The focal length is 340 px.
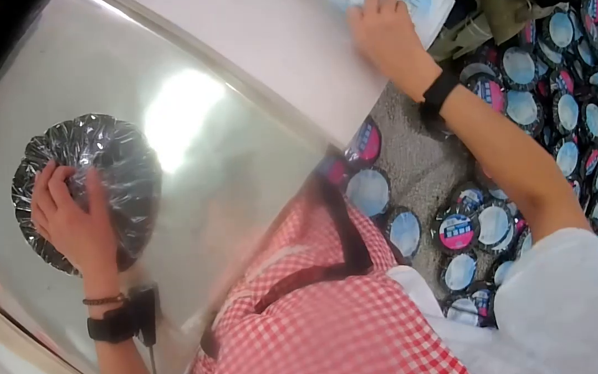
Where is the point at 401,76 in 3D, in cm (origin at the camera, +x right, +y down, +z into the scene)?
(11.5, -12.7, 36.4)

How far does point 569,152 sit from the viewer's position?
1126mm

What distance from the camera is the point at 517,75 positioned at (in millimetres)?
1073

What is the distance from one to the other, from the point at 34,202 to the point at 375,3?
459mm

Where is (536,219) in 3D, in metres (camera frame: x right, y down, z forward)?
(0.230, 0.026, 0.273)

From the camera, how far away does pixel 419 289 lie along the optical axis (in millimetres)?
340

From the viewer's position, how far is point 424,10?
0.406 metres

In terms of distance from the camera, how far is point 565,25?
98.1cm

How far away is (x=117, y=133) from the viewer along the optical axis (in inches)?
13.46

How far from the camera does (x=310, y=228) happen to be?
1.349 ft

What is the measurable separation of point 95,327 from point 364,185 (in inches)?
36.63

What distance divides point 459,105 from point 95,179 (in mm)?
398

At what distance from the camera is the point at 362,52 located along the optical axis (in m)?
0.397

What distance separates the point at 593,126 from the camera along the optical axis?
1.114 m

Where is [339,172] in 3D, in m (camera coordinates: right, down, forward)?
(0.124, -0.045, 1.043)
